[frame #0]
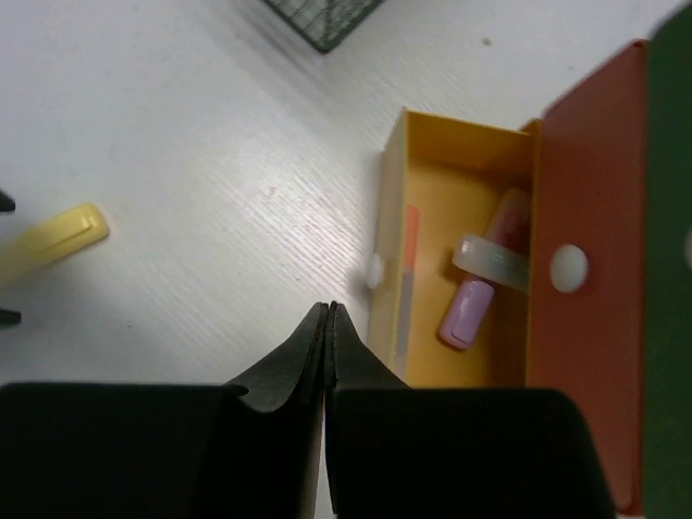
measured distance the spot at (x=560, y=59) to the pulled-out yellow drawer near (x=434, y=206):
16.6 centimetres
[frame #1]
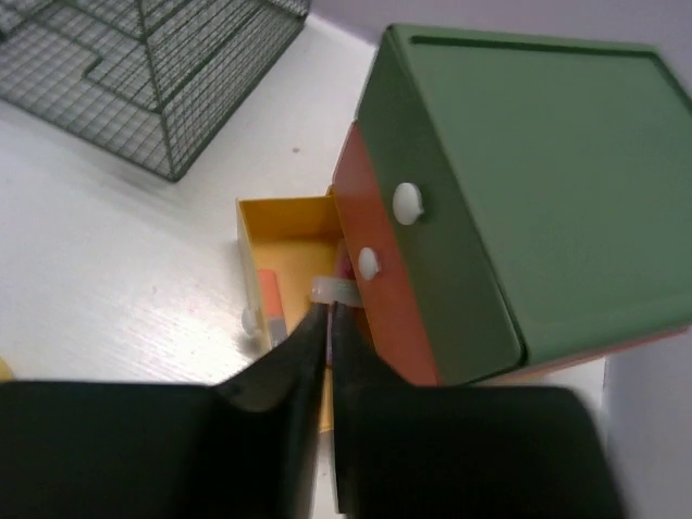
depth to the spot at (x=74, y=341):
31.8 centimetres
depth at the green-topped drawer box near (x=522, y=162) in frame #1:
20.2 centimetres
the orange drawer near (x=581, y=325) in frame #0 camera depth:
18.3 centimetres
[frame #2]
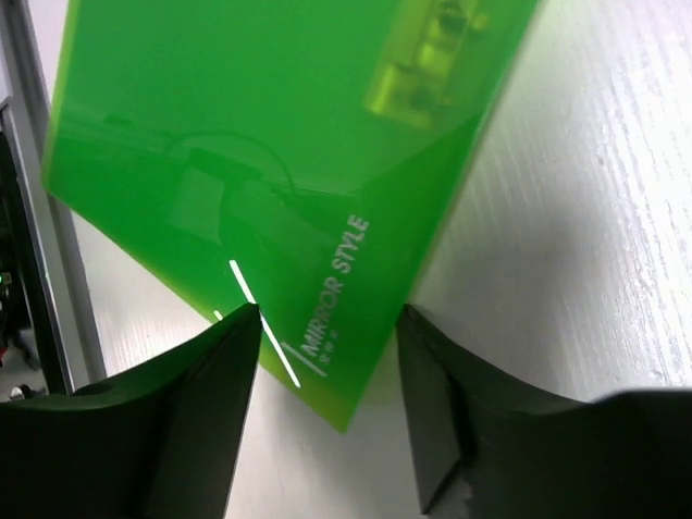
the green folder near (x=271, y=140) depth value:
16.5 centimetres
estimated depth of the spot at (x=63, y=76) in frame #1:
42.1 centimetres
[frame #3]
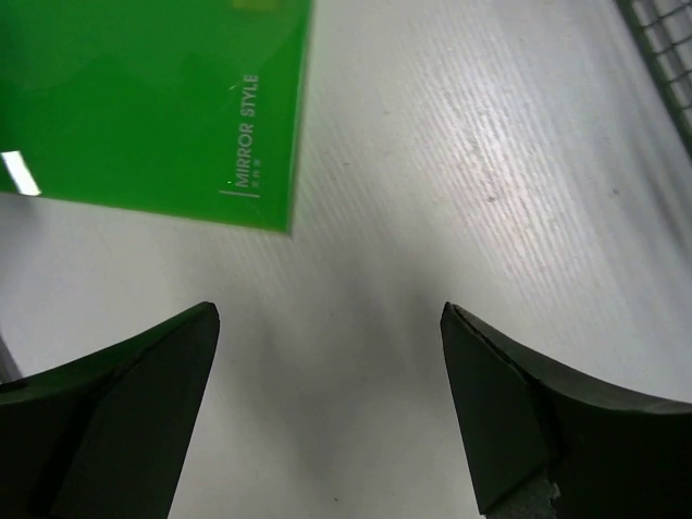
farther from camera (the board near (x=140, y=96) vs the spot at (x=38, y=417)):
the board near (x=140, y=96)
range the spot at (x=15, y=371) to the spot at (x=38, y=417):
25.8 centimetres
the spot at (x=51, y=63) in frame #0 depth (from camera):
27.9 centimetres
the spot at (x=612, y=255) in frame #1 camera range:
19.0 centimetres
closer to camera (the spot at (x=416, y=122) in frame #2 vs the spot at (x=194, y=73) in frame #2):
the spot at (x=416, y=122) in frame #2
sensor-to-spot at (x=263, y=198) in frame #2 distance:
16.8 centimetres
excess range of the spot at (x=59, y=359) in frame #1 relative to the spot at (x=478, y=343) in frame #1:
13.0 centimetres
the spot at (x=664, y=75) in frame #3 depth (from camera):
18.0 centimetres
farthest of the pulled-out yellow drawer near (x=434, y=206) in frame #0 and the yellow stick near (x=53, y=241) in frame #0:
the pulled-out yellow drawer
